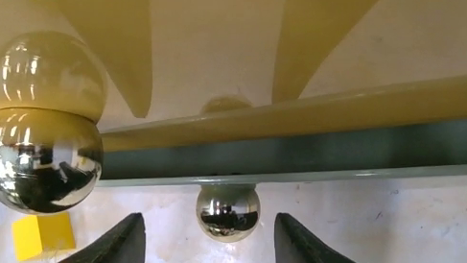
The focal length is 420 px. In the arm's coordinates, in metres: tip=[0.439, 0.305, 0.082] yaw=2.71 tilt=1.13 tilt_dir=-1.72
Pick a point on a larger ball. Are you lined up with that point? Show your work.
Larger ball: at (38, 155)
Where the gripper would land if lowered straight down: (209, 223)
Error right in the image ≈ 0.012 m (measured in the arm's xy plane; from this camera angle, the point appears left of the landing spot)
Error up in the image ≈ 0.009 m
Image right, in the arm's axes = (cos(yaw), sin(yaw)) = (cos(2.71), sin(2.71)) = (-0.908, 0.418)
Image up, in the arm's axes = (-sin(yaw), cos(yaw)) = (-0.418, -0.908)
Move = error right * image right + error up * image up = 0.012 * (-0.908, 0.418) + 0.009 * (-0.418, -0.908) = (-0.015, -0.003) m
Target = tip + move = (0.439, 0.305) + (-0.015, -0.003) = (0.424, 0.302) m
Distance to move = sqrt((-0.015)^2 + (-0.003)^2) = 0.015 m
Lined up (within 0.02 m)? 0.015 < 0.02, so yes
